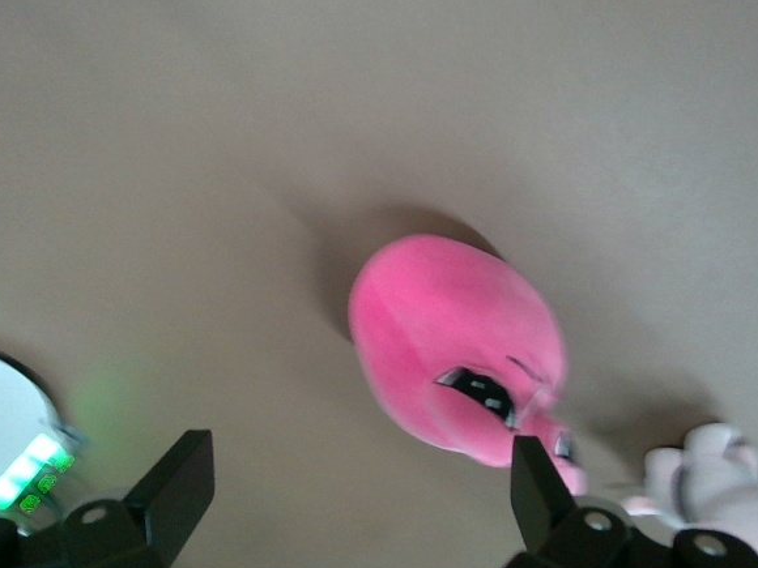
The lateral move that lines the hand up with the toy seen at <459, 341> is 2 inches to the right.
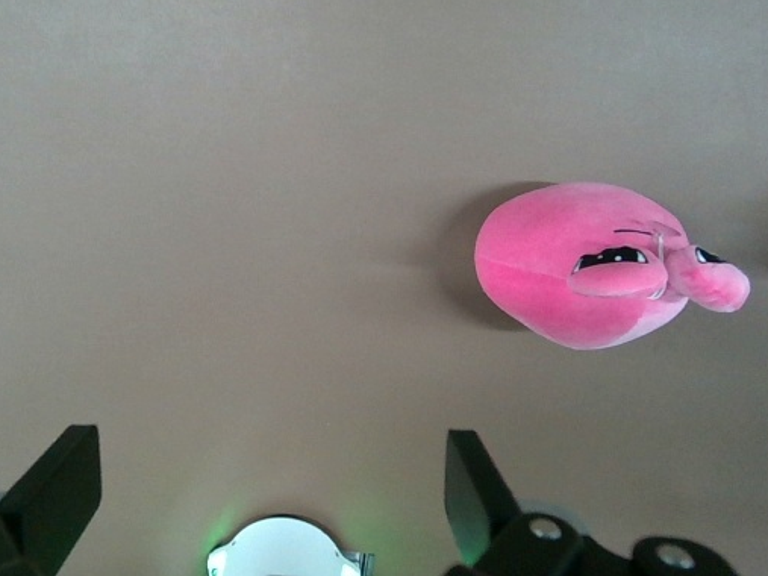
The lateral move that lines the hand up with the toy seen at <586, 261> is 8 inches to the right.
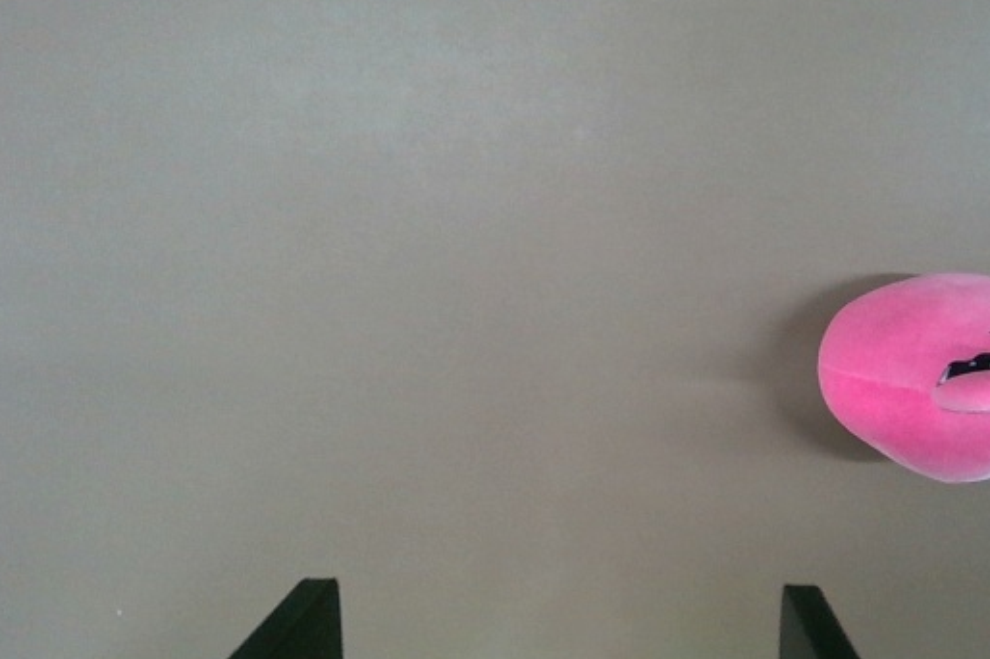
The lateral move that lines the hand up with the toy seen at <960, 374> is 9 inches to the right.
